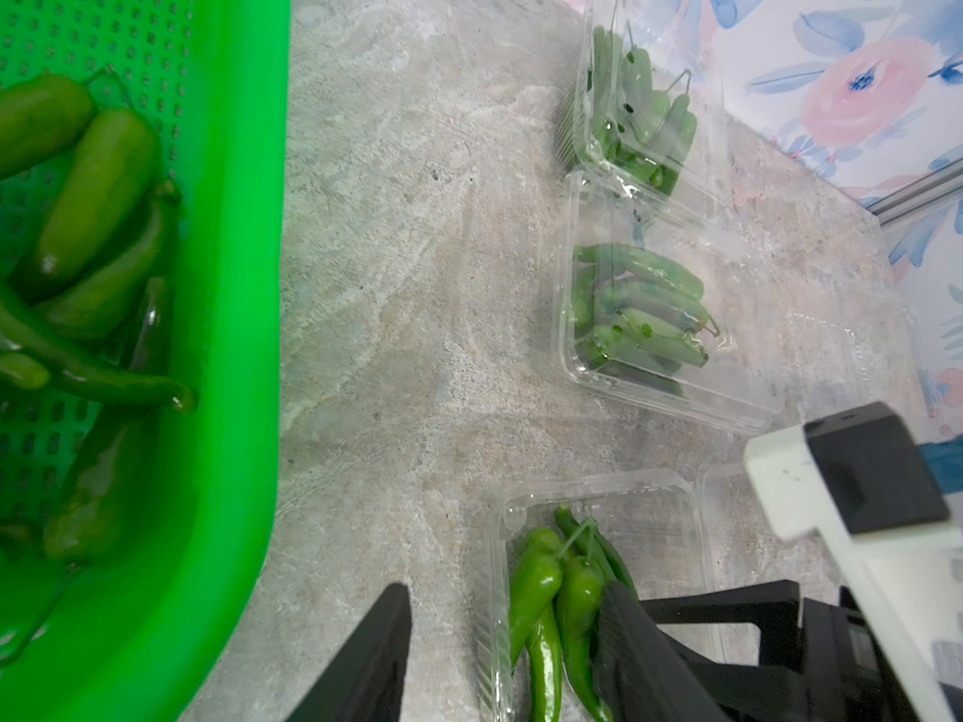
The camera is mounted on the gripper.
Input: If this image were projected onto a see-through screen, is the green basket located at (120, 655) on the left or right for viewers on the projector's side?
Output: left
Input: Suppose the lens faces north horizontally: is the curved green pepper located at (32, 118) more to the west or east of the image centre?
Output: west
Input: In the camera view, which side of the curved green pepper located at (32, 118), left or right, faces toward the gripper?
Output: right
